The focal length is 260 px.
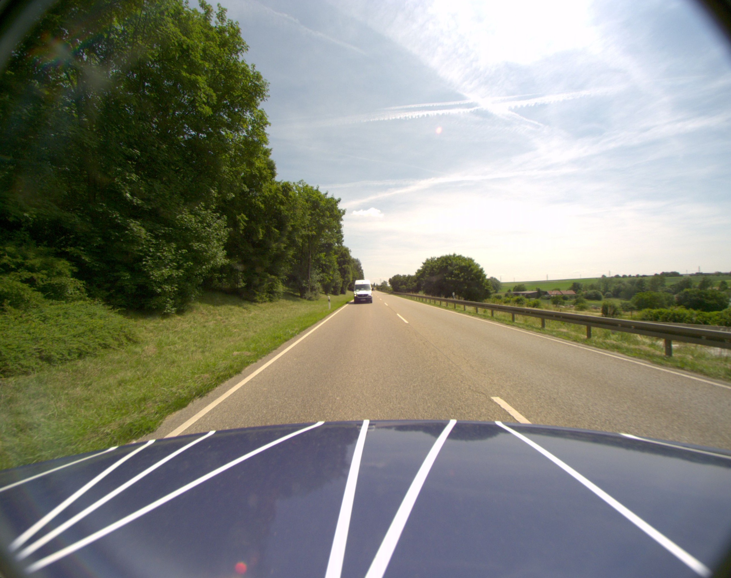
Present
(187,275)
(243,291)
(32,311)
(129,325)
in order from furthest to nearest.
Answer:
(243,291) > (187,275) > (129,325) > (32,311)

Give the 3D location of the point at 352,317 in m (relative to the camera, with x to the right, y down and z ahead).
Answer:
(-0.87, 1.51, 15.24)

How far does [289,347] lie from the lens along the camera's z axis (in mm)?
7644

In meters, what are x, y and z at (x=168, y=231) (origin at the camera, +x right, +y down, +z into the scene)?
(-8.45, -2.57, 10.91)

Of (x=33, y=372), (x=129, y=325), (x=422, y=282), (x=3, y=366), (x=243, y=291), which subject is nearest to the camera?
(x=3, y=366)

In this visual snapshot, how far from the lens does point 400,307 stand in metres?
21.4

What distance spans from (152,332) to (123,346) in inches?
88.0

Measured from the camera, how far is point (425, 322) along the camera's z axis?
1238 centimetres

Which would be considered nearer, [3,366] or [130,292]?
[3,366]

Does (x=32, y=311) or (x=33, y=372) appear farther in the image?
(x=32, y=311)

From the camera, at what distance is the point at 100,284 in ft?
31.1

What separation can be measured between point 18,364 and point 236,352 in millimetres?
3818

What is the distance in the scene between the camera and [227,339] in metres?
9.68

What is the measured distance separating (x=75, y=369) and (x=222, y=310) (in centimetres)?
1047

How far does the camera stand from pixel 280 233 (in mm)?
22052

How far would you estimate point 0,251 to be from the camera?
662 centimetres

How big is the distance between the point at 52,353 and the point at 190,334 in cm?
419

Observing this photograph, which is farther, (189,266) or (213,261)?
(213,261)

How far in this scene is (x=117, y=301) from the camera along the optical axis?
9.99 m

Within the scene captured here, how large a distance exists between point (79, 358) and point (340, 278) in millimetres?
57307

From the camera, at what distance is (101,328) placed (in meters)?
7.10

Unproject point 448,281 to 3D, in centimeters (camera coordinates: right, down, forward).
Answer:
(1535, -187, 4809)

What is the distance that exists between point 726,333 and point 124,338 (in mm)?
36928
